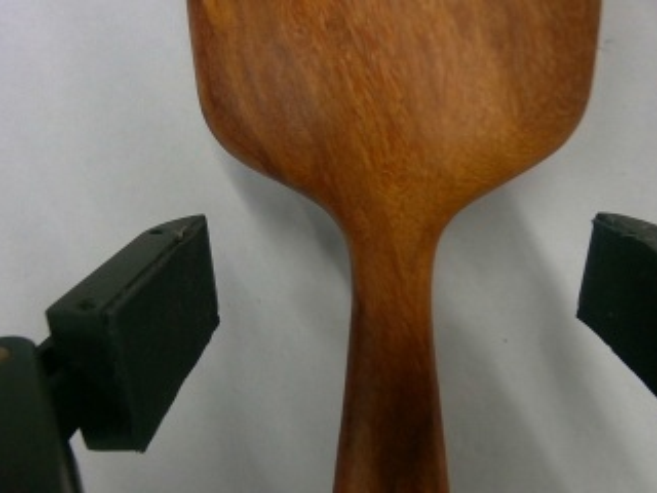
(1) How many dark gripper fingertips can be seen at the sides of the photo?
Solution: Two fingertips
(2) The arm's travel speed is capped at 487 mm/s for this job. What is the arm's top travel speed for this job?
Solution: The arm's travel speed is capped at 487 mm/s.
(3) Estimate how far from the lens the spot at (395, 155) is. Give it in m.
Solution: Roughly 0.084 m.
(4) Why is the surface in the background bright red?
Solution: The background surface isn't red; it is a plain pale grey or white.
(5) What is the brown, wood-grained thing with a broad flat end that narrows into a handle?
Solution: It looks like a wooden spatula or turner.
